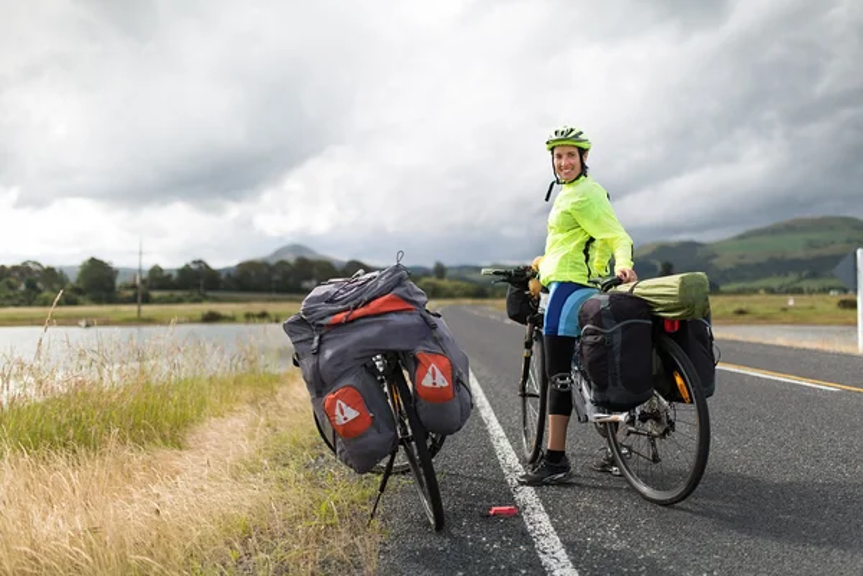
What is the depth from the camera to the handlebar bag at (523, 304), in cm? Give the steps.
Edges: (523, 279), (523, 324)
True span parallel to the image plane ≈ 34.2 cm
Span in pixels = 324 - 279 = 45 px
Focal length ≈ 600 px
Depth = focal length × true span / span in pixels = 600 × 34.2 / 45 = 456.0 cm
